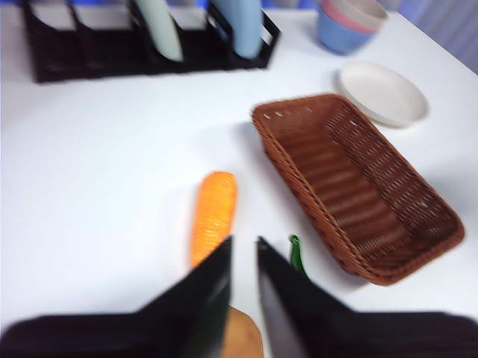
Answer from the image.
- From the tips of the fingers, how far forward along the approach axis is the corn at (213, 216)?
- 21.9 cm
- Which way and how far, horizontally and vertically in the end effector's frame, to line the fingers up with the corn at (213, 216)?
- left by 3.5 cm / down by 9.7 cm
